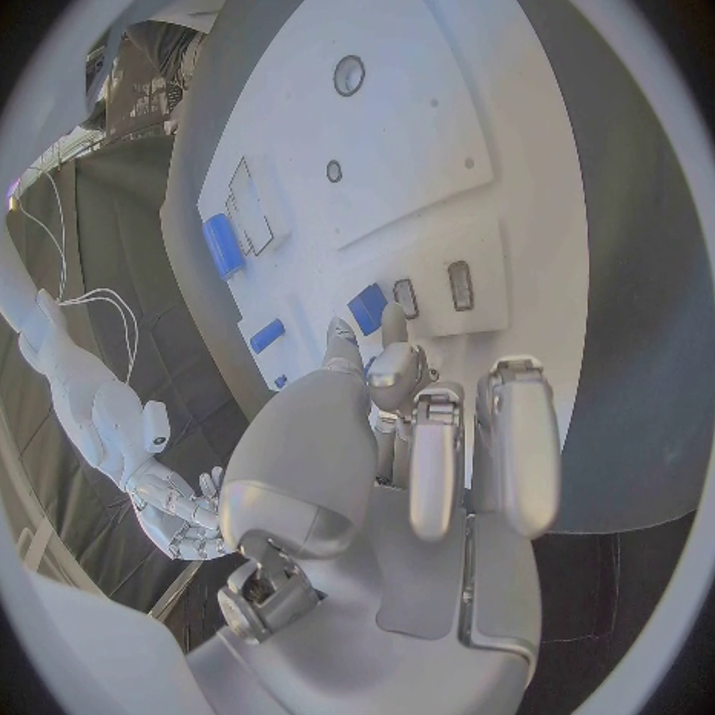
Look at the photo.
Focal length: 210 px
Identify the one closer to the camera: the surface at (x=382, y=212) or the surface at (x=215, y=253).
The surface at (x=382, y=212).
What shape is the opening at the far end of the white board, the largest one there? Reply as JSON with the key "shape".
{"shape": "round"}
Give the depth of the blue cylinder at (x=224, y=246) relative to the camera.
8.0in.
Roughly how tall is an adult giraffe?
An adult giraffe usually stands about 4.5 to 5.5 metres tall.
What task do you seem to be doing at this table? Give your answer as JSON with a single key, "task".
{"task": "fitting blue pieces into matching holes in white boards"}
Figure out whether the surface at (x=504, y=310) or the surface at (x=184, y=413) is nearer the camera.
The surface at (x=504, y=310).
Which is at less depth: the surface at (x=180, y=312) or the surface at (x=327, y=221)?
The surface at (x=327, y=221).
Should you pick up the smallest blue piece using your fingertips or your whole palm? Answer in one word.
Fingertips
